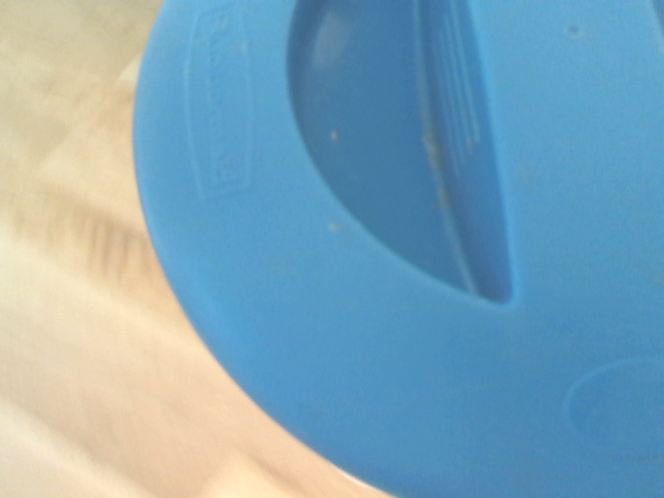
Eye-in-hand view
Question: The spot at (114, 46) is less than 40 inches from camera, true?
A. No
B. Yes
Answer: B. Yes

Question: The spot at (38, 282) is less than 7.8 inches from camera, true?
A. No
B. Yes
Answer: A. No

Question: The spot at (35, 344) is less than 8 inches from camera, true?
A. Yes
B. No
Answer: B. No

Question: The spot at (173, 320) is less than 8 inches from camera, true?
A. No
B. Yes
Answer: A. No

Question: The spot at (168, 462) is less than 10 inches from camera, true?
A. No
B. Yes
Answer: A. No

Question: The spot at (82, 242) is less than 9.2 inches from camera, true?
A. No
B. Yes
Answer: A. No

Question: Distance from camera to the spot at (103, 216): does it exceed 40 inches?
A. Yes
B. No
Answer: B. No

